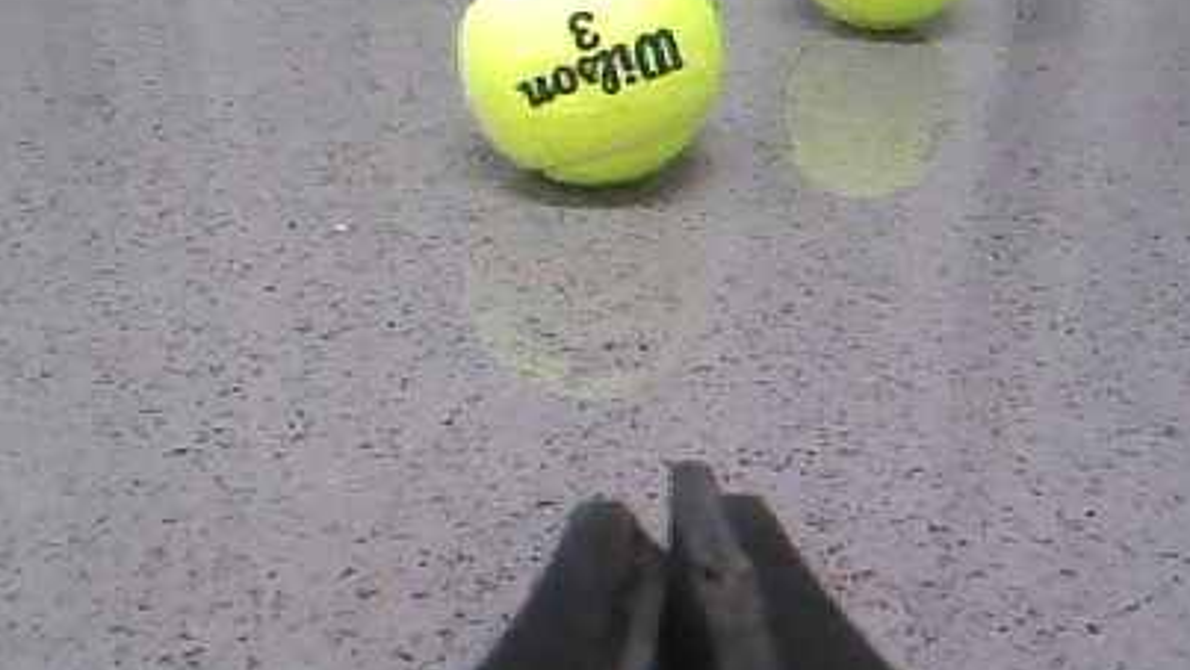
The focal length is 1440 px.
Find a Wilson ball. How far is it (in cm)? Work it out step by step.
Position in the image: (592, 51)
Edge pixels: (472, 0), (709, 106)
Size in pixels = sqrt((709 - 472)^2 + (106 - 0)^2) = 260 px
Physical size: about 6.8 cm
Distance from the camera = focal length * physical size / size in pixels = 1440 * 6.8 / 260 = 37.7 cm
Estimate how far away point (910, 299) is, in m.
0.341
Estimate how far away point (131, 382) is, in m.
0.297
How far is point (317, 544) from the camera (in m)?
0.249
